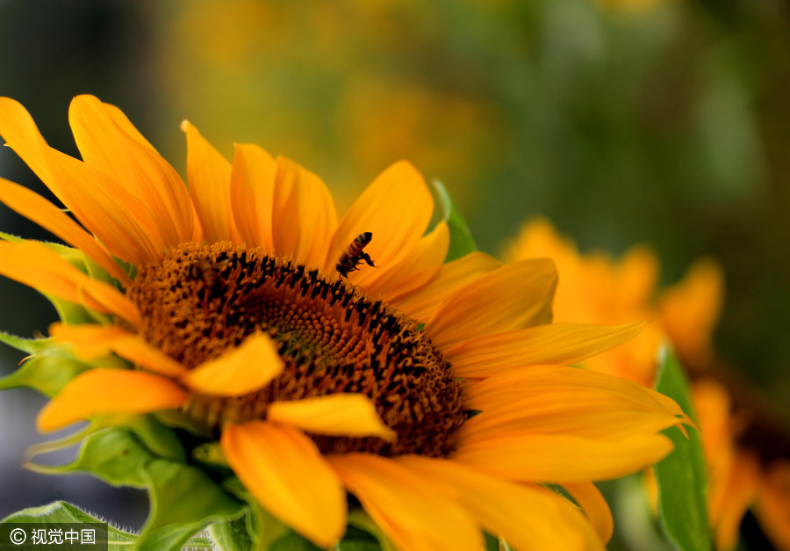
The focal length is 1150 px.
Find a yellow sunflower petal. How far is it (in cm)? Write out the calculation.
Location: (562, 456)
Endpoints: (453, 458), (671, 449)
Size in the image = √((671 - 453)² + (458 - 449)²) = 218 px
Physical size ≈ 5.7 cm
Distance = focal length · physical size / size in the image = 1150 · 5.7 / 218 = 30.1 cm
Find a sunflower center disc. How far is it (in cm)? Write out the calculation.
Location: (306, 343)
Endpoints: (138, 274), (464, 416)
Size in the image = √((464 - 138)² + (416 - 274)²) = 356 px
Physical size ≈ 10.7 cm
Distance = focal length · physical size / size in the image = 1150 · 10.7 / 356 = 34.6 cm
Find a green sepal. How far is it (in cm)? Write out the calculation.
Location: (108, 459)
Endpoints: (34, 467), (154, 456)
Size in the image = √((154 - 34)² + (467 - 456)²) = 121 px
Physical size ≈ 3.0 cm
Distance = focal length · physical size / size in the image = 1150 · 3.0 / 121 = 28.5 cm
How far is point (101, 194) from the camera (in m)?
0.33
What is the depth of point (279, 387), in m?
0.32
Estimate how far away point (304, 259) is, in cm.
39.8
